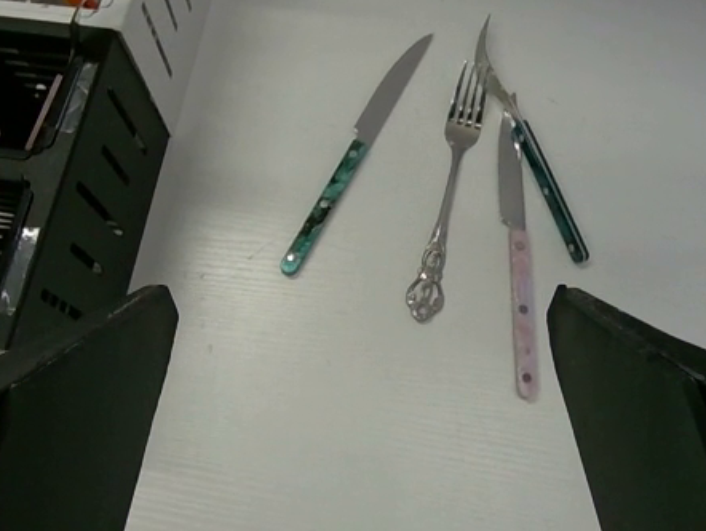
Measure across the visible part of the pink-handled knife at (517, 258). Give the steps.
True size ≈ 21.3 cm
Edges: (504, 116), (531, 401)
Size in pixels = sqrt((531 - 504)^2 + (401 - 116)^2) = 286 px
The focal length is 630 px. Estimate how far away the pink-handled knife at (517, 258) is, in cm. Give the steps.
Depth = focal length * true size / size in pixels = 630 * 21.3 / 286 = 46.9 cm
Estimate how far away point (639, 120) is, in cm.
49.1
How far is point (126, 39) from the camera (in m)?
0.373
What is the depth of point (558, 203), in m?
0.452
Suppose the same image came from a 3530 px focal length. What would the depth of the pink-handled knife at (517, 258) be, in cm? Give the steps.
Depth = focal length * true size / size in pixels = 3530 * 21.3 / 286 = 262.9 cm
